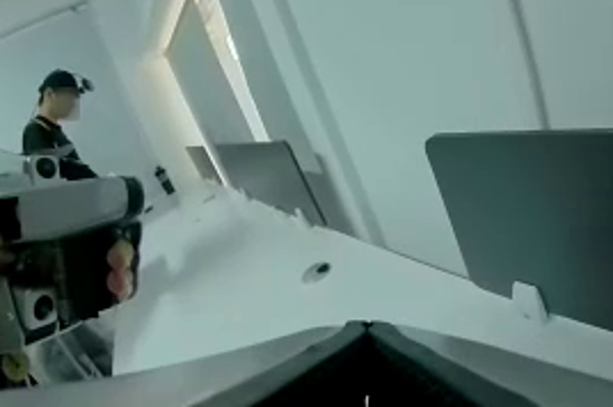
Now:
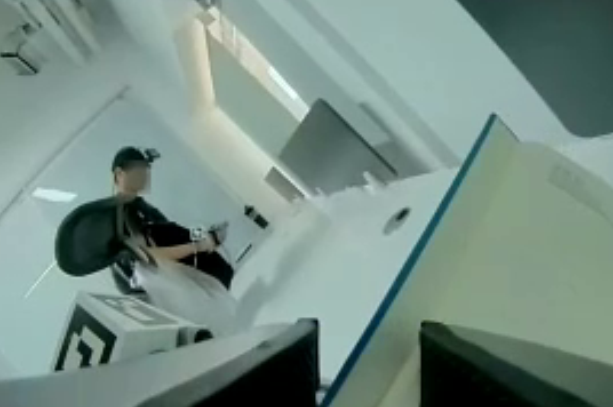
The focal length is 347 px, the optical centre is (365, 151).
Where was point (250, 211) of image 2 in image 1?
[161, 173]
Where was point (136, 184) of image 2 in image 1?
[59, 111]
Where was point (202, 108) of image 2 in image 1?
[150, 53]
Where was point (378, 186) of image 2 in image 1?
[304, 223]
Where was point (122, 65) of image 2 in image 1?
out of view
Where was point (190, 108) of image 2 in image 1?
[140, 50]
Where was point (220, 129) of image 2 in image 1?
[160, 79]
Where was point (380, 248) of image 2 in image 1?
[297, 294]
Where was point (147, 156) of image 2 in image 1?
[80, 86]
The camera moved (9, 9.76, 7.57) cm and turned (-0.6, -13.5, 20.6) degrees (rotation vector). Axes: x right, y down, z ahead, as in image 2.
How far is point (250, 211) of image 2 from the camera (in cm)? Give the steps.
Same point in image 1: (161, 173)
Lens distortion: too large to triangulate
Depth by eye ≈ 235.4 cm
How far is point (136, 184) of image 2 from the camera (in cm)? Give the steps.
Same point in image 1: (59, 111)
Lens distortion: too large to triangulate
Depth by eye ≈ 167.6 cm
